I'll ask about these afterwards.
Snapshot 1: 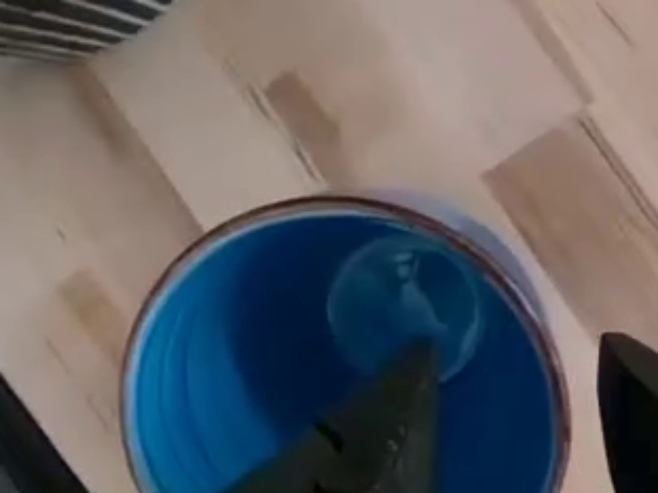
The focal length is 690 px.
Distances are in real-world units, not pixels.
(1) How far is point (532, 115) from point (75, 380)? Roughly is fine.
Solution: 7 inches
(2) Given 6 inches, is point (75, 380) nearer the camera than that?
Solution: no
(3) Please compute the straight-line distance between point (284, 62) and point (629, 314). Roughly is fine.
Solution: 6 inches
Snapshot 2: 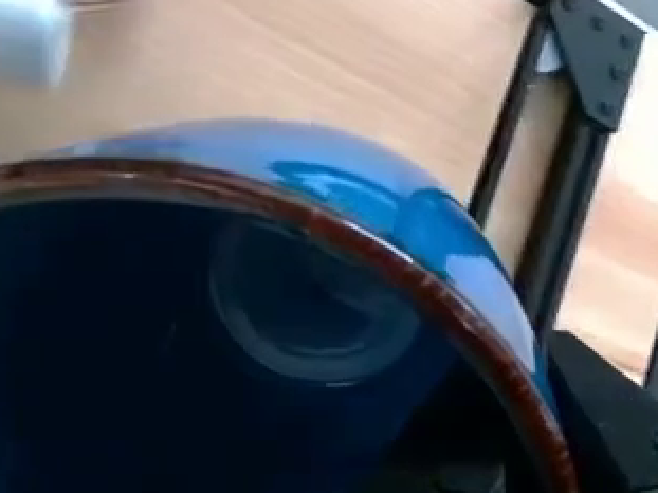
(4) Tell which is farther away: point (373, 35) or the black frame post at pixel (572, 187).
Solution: the black frame post at pixel (572, 187)
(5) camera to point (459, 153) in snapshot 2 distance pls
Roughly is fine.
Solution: 12 inches
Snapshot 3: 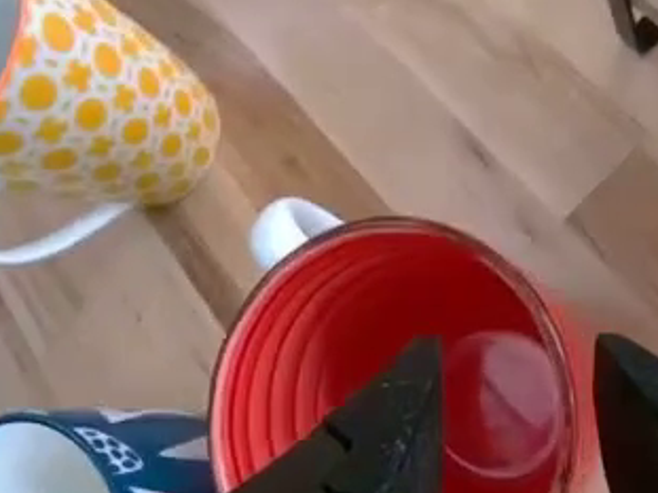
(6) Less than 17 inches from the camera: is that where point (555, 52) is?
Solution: yes
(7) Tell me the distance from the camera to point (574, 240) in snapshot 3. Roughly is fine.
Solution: 9 inches
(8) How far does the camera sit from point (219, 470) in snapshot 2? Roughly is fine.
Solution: 5 inches
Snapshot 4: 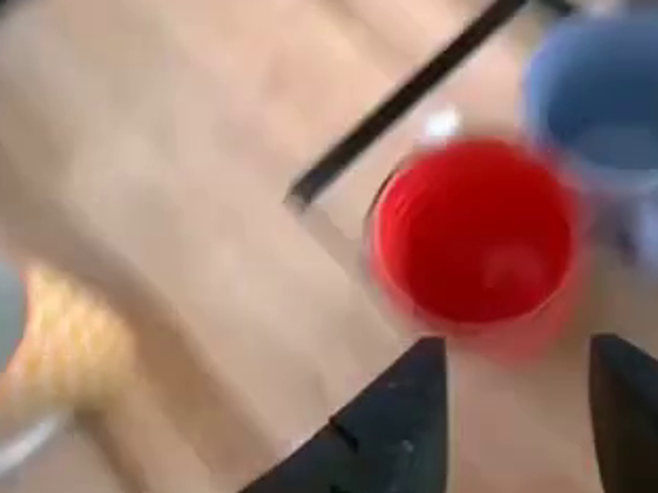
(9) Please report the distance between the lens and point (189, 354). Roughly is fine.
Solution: 18 inches
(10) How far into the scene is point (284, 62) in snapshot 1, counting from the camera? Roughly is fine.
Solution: 9 inches
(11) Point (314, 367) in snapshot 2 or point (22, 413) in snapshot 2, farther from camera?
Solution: point (314, 367) in snapshot 2
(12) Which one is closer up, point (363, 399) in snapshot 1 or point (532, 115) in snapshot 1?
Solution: point (363, 399) in snapshot 1
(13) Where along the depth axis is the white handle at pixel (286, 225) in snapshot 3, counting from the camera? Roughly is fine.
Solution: 8 inches
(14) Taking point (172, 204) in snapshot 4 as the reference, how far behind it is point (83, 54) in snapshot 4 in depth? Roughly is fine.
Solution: 3 inches
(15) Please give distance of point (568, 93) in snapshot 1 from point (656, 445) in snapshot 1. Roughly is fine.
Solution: 6 inches
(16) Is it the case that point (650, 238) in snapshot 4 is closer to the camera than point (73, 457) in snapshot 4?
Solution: yes
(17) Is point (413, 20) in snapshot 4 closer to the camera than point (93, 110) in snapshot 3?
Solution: no
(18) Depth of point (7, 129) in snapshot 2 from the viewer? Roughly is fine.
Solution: 10 inches
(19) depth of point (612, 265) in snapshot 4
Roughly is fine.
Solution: 14 inches
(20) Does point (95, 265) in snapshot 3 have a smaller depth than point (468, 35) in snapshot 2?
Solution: no
